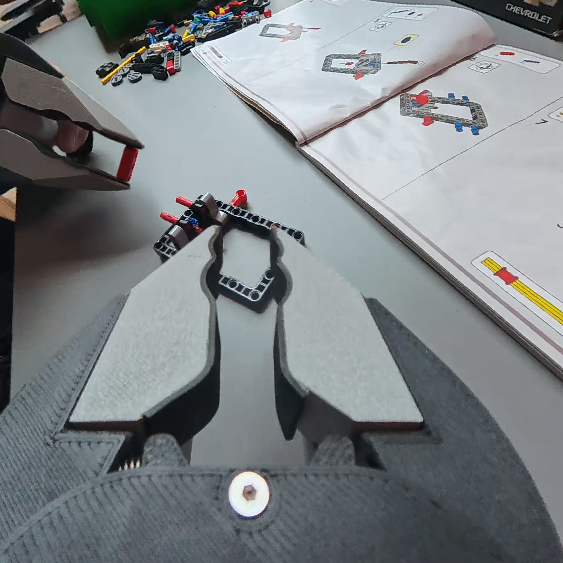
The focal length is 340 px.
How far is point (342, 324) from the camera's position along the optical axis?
0.290 feet

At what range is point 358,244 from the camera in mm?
209

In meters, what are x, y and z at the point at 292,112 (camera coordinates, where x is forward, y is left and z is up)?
(0.274, -0.008, 0.141)

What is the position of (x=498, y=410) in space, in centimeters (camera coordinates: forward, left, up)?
(15.4, -8.9, -5.3)

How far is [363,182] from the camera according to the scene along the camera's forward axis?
0.228 m

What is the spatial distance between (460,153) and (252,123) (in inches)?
6.63

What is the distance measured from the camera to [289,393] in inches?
2.89

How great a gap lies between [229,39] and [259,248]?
1.095 feet

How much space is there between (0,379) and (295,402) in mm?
261

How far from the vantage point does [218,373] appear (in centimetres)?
8.1

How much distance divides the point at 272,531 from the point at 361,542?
0.47 inches

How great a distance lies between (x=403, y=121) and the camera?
254 mm

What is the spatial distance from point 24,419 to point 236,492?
43 millimetres

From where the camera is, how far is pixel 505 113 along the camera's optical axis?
9.50 inches

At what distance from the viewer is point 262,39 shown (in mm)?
383

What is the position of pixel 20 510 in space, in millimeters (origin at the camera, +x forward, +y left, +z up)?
(49, 40, -35)

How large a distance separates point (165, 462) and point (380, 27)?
410 millimetres

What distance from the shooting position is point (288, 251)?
117mm
